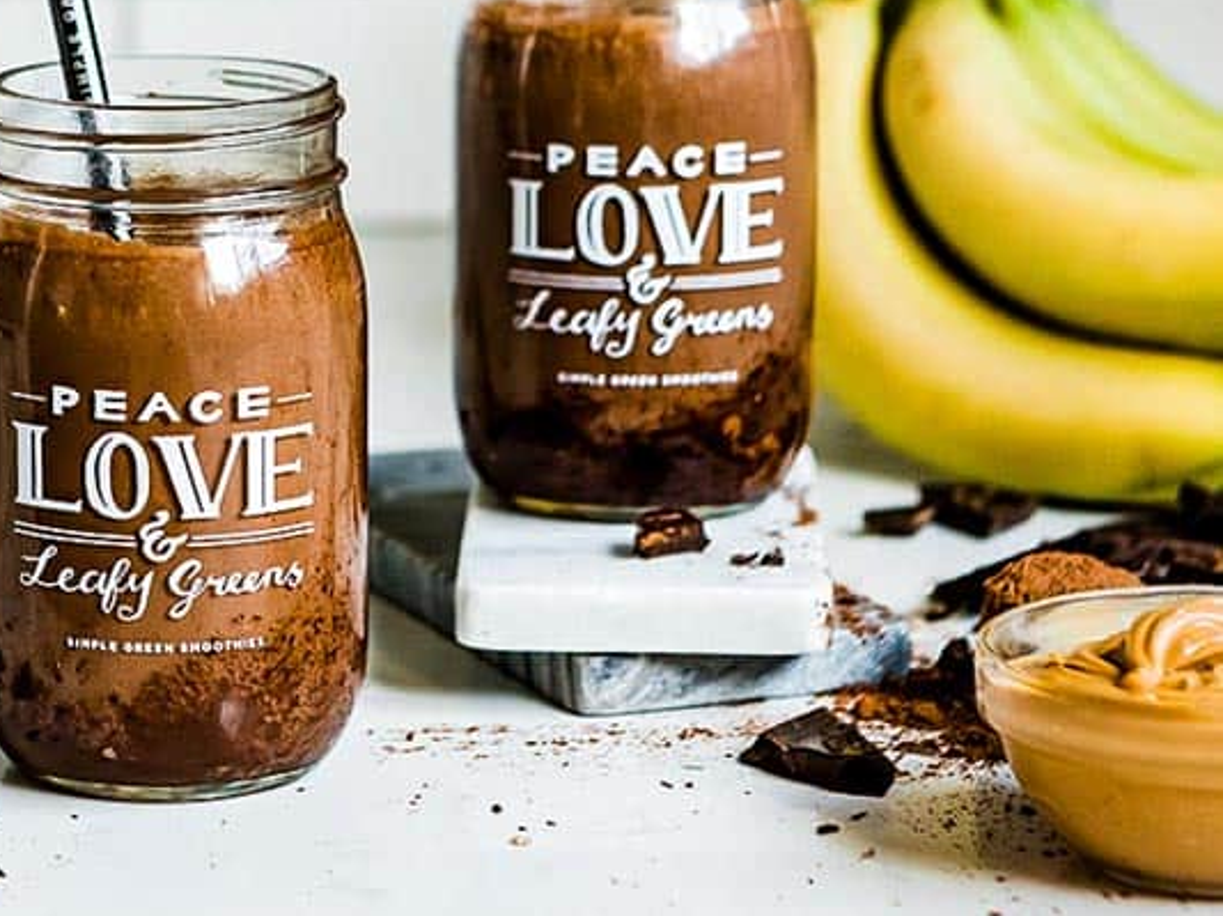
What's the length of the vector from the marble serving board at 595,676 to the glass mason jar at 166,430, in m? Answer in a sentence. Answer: A straight line from the marble serving board at 595,676 to the glass mason jar at 166,430 would be 0.122 meters long.
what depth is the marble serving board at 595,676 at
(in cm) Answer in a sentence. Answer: Relative to the camera, the marble serving board at 595,676 sits at a depth of 99.1 centimeters.
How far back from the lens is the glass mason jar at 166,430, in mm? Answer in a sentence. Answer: In camera coordinates, the glass mason jar at 166,430 has a depth of 925 millimeters.
